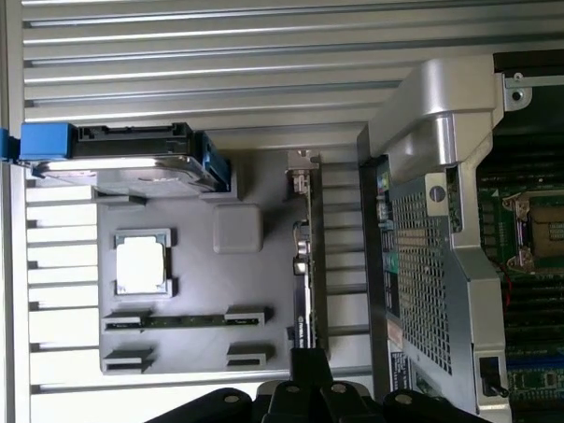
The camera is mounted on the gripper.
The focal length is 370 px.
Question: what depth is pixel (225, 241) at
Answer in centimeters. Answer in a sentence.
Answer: Pixel (225, 241) is at a depth of 21.1 centimeters.

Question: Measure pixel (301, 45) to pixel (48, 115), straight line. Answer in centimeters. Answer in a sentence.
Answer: Measured point to point, pixel (301, 45) and pixel (48, 115) are 26.5 centimeters apart.

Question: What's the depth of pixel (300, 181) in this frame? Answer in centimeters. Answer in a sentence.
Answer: From the viewpoint of this photo, pixel (300, 181) is 27.9 centimeters away.

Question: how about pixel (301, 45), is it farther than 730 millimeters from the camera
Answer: No.

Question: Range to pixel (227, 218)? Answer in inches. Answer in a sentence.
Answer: Pixel (227, 218) appears at a camera distance of 8.3 inches.

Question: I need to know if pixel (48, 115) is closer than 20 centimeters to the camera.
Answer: No.

